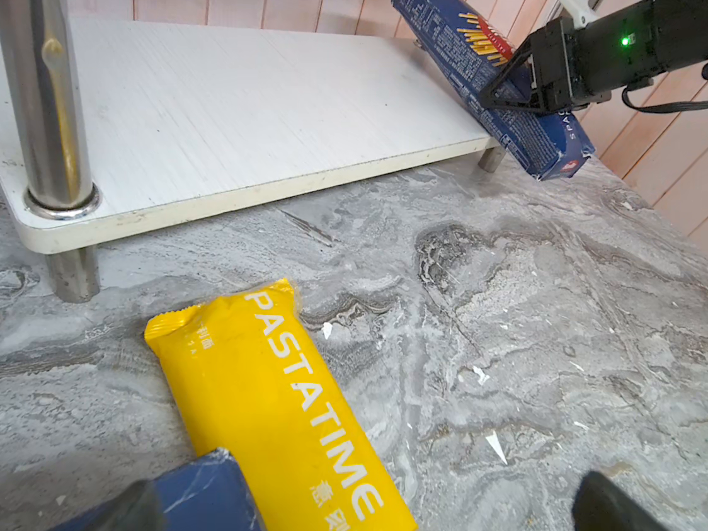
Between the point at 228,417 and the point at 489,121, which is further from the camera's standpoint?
the point at 489,121

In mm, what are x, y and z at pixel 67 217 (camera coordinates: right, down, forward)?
(-133, -21, 201)

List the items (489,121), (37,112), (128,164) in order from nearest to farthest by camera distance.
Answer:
1. (37,112)
2. (128,164)
3. (489,121)

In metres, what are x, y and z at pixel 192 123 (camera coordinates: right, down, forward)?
(-0.106, -0.088, 0.281)

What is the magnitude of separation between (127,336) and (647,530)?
24.8 cm

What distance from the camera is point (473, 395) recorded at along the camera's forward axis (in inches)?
11.67

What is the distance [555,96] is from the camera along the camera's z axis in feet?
1.17

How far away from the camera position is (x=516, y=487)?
0.858ft

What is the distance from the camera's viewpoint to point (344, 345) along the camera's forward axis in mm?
288

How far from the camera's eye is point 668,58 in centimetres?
31.2

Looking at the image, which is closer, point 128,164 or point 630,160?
point 128,164

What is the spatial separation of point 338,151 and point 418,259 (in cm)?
11.6

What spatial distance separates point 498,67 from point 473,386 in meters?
0.29

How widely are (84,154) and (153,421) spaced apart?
4.94 inches

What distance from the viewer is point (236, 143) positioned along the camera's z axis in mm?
284

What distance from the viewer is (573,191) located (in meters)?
0.58

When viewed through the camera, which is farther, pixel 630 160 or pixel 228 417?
pixel 630 160

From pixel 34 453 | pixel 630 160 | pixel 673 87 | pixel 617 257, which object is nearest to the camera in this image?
pixel 34 453

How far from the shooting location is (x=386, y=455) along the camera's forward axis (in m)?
0.25

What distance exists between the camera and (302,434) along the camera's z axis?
20.8 cm

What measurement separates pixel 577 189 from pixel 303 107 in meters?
0.44

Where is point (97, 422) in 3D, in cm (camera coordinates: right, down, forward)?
(-12.5, 7.1, 21.2)

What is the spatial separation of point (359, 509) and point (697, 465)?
0.30m
